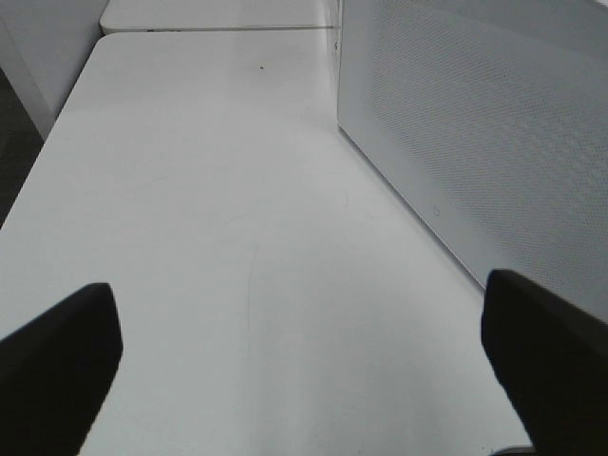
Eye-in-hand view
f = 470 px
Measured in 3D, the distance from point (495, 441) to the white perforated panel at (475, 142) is 20.8 centimeters.
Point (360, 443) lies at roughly 32.4 centimeters from the camera.
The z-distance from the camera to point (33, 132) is 64.8 centimeters.
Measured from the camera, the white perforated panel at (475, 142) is 34.5 centimeters away.
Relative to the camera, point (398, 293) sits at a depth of 40.1 centimeters.
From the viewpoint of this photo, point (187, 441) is 32.7 centimeters away.
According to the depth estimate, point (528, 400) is 10.3 centimeters from the camera.
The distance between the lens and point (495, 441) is 32.3 centimeters.
